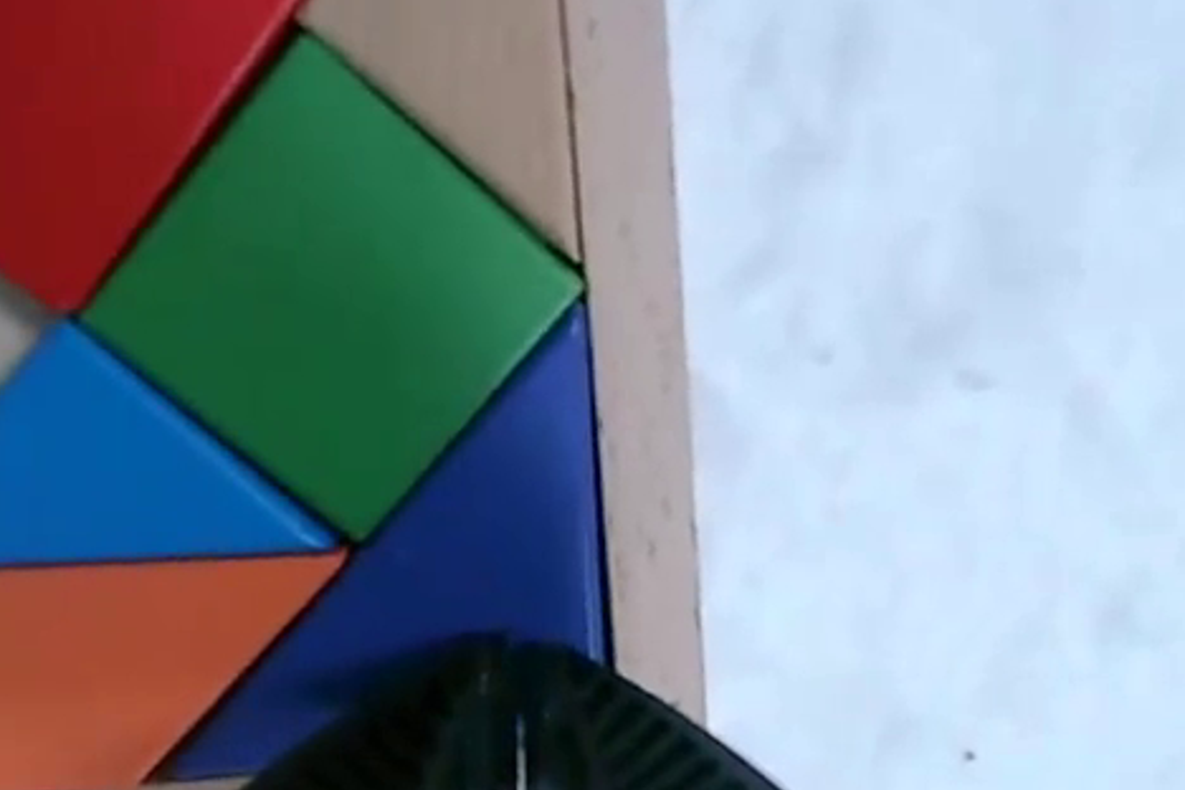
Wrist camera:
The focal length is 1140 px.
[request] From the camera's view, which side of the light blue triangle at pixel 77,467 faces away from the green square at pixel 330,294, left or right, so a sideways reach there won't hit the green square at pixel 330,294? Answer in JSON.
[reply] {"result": "left"}
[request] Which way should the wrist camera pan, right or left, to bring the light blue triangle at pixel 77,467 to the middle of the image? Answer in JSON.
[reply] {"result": "left"}
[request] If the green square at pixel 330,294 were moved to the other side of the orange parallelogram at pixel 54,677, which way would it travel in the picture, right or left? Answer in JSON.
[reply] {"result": "left"}
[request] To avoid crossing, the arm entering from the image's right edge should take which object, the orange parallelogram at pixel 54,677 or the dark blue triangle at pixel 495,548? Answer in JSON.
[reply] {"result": "the dark blue triangle"}
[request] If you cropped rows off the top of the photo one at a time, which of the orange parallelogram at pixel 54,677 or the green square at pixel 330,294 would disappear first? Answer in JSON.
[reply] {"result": "the green square"}
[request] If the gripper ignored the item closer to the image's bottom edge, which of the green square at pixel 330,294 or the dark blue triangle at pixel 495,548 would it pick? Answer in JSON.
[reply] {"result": "the green square"}
